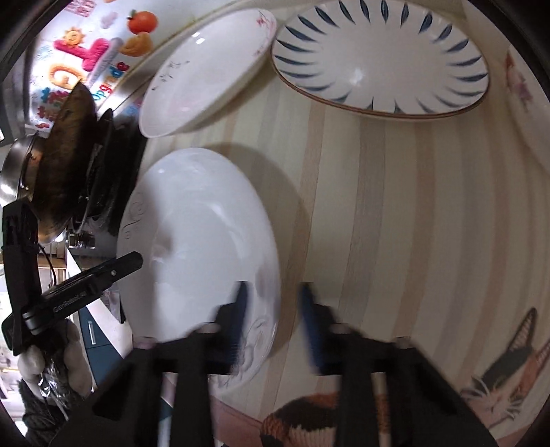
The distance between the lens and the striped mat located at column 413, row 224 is 4.2 inches.
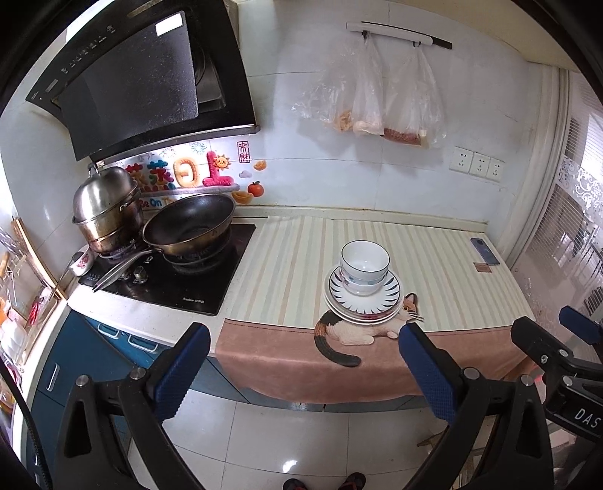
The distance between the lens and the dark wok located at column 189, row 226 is 27.6 inches.
